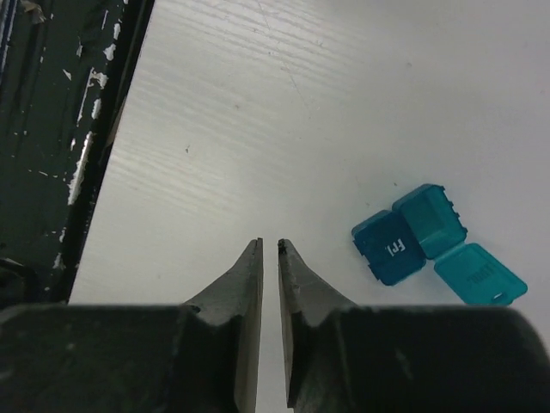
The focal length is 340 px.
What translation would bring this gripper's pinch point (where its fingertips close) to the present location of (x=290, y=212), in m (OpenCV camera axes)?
(0.011, -0.013, 0.061)

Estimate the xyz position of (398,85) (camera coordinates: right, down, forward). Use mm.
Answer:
(73, -72, 197)

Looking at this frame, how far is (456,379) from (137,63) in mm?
219

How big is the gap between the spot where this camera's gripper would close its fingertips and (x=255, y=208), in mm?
64

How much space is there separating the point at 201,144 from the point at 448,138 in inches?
5.89

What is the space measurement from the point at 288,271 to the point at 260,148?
0.116m

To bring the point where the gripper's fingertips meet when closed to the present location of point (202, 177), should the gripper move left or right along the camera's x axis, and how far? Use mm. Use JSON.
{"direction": "left", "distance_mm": 43}

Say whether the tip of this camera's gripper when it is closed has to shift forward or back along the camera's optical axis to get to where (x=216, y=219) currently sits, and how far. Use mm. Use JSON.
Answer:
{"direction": "forward", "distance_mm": 63}

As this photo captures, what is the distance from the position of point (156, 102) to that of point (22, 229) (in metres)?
0.119

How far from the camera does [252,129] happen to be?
0.665ft

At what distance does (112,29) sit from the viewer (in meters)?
0.193

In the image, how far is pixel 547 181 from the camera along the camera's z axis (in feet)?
0.673

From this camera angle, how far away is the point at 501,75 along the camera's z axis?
0.640 feet

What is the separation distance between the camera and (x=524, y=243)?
0.212 meters

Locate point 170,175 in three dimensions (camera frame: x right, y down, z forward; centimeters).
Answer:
(-6.5, -2.0, 20.8)

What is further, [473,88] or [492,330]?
[473,88]

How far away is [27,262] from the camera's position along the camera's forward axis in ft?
0.711

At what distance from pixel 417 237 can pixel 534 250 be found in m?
0.089

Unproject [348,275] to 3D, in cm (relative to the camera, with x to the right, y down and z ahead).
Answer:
(4.8, 4.4, 21.7)

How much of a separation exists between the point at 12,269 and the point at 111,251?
0.204 feet

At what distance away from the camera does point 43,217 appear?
0.211 m

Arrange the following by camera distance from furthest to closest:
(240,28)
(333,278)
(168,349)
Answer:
(333,278), (240,28), (168,349)

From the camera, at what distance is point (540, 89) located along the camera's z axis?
0.644ft

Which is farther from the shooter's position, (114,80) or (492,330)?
(114,80)

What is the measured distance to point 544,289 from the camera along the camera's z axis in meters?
0.217

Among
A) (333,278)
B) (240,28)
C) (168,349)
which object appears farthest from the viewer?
(333,278)
